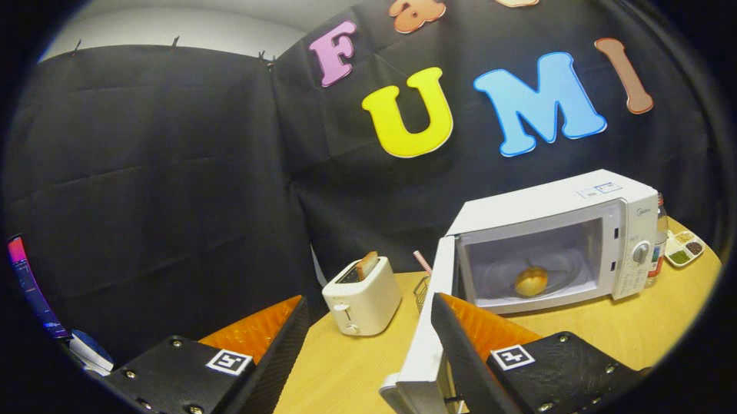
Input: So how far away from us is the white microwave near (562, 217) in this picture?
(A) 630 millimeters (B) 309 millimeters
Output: B
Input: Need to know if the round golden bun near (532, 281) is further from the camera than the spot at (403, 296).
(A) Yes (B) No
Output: B
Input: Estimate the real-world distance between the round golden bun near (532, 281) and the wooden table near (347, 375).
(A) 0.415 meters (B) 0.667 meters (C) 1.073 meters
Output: A
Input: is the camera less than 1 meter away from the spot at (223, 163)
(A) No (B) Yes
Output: B
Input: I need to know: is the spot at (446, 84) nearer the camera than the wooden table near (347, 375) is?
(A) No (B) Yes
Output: A
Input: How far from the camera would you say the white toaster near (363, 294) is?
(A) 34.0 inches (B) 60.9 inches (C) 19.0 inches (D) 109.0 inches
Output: C
